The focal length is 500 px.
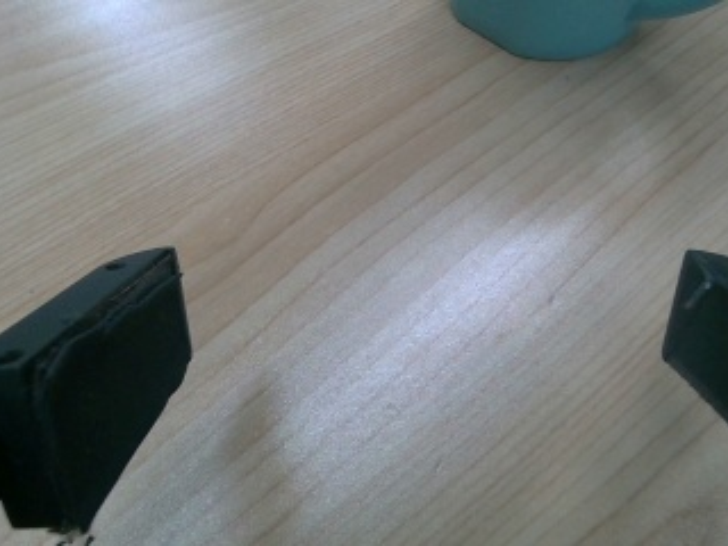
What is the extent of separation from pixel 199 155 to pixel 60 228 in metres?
0.04

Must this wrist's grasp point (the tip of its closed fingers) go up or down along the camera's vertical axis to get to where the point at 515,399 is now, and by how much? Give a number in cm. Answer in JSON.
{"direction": "down", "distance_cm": 2.8}

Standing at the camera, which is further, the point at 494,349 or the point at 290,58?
the point at 290,58

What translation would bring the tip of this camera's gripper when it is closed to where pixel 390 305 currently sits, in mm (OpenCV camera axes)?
(-10, 7, 18)

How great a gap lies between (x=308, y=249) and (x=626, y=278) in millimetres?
86

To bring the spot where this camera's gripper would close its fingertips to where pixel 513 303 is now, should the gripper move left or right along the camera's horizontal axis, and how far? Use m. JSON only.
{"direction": "right", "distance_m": 0.021}

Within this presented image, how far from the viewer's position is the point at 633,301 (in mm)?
123

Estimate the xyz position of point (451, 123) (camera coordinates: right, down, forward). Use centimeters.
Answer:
(2.8, -4.8, 15.6)

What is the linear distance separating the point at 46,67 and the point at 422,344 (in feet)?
0.55

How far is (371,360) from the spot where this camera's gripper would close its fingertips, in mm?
27

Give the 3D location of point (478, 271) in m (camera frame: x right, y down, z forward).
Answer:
(0.031, 0.000, 0.131)

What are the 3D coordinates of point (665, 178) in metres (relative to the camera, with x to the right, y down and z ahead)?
(0.089, -0.028, 0.140)

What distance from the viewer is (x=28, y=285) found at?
13.9 centimetres

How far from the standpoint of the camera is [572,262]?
0.426ft

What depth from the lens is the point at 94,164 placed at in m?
0.16

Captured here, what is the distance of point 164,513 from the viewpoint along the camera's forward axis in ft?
0.36

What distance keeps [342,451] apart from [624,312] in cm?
7.8

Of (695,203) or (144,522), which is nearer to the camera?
(144,522)

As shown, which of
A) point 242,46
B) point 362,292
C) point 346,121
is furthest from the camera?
point 242,46

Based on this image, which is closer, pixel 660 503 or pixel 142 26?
pixel 660 503

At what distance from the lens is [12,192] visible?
0.510 ft

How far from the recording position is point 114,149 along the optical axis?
0.528ft

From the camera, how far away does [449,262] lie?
133 millimetres

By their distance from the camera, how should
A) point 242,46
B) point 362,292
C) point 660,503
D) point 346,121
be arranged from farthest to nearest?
point 242,46
point 346,121
point 362,292
point 660,503

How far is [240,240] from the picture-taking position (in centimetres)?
14.1

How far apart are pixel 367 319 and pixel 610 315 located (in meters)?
0.06
